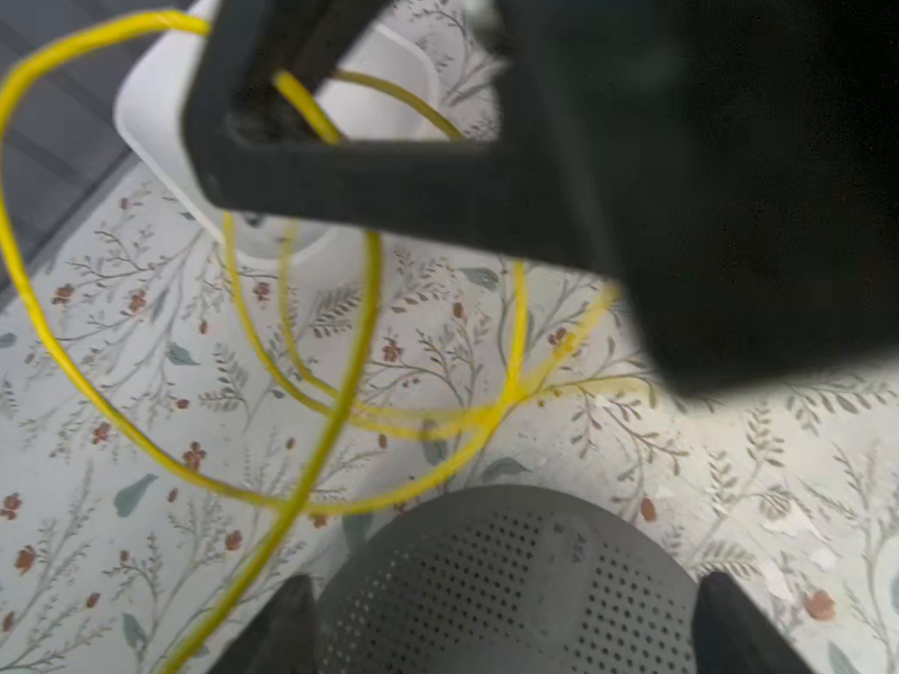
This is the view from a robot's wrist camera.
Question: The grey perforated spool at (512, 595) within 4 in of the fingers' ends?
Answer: no

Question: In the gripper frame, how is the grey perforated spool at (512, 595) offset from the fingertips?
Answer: right 0.2 in; down 4.7 in; forward 3.6 in

